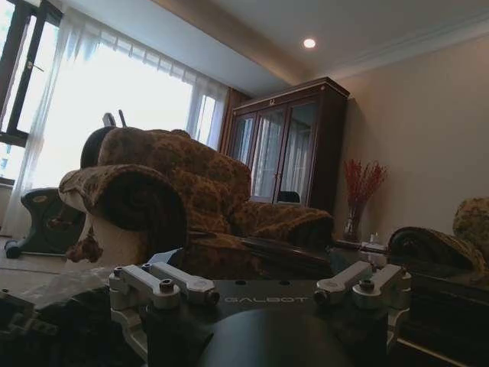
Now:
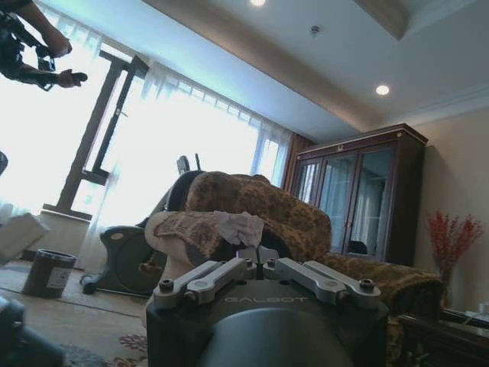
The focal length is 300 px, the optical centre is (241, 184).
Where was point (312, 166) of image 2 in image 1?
[247, 121]
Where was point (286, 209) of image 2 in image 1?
[204, 162]
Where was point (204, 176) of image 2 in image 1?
[114, 131]
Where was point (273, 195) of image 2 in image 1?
[189, 148]
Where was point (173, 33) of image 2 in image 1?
out of view
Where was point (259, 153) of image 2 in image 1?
[195, 109]
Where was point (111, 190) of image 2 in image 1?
[34, 152]
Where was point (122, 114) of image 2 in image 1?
[36, 68]
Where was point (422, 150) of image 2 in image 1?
[345, 103]
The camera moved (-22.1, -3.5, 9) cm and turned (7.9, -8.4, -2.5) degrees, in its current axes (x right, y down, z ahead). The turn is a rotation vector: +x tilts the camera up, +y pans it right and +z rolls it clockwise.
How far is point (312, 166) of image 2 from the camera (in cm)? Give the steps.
Same point in image 1: (247, 121)
Lens distortion: small
With the camera's turn undone = (247, 121) rotated by (-7.9, 8.4, 2.5) degrees = (293, 164)
Disparity in x = 293 − 312 = -19 px
Pixels from centre = 293 − 241 = 52 px
Depth = (focal length × move right − pixels from centre × move ahead) ÷ disparity = (300 × (-22.1) − 52 × 9) ÷ (-19) = (-6630 − 468) ÷ (-19) = -7098 ÷ (-19) = 373.6 cm
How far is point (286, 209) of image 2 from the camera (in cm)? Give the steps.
Same point in image 1: (204, 162)
Lens distortion: small
With the camera's turn undone = (204, 162) rotated by (-7.9, 8.4, 2.5) degrees = (248, 203)
Disparity in x = 248 − 286 = -38 px
Pixels from centre = 248 − 241 = 7 px
Depth = (focal length × move right − pixels from centre × move ahead) ÷ disparity = (300 × (-22.1) − 7 × 9) ÷ (-38) = (-6630 − 63) ÷ (-38) = -6693 ÷ (-38) = 176.1 cm
